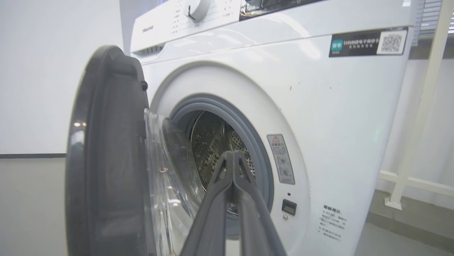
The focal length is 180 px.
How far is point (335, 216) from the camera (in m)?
0.213
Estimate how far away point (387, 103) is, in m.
0.164
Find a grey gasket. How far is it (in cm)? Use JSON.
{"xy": [220, 104], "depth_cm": 30.7}
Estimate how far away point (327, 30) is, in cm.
18.4
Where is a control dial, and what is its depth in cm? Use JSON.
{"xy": [197, 9], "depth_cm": 27.3}
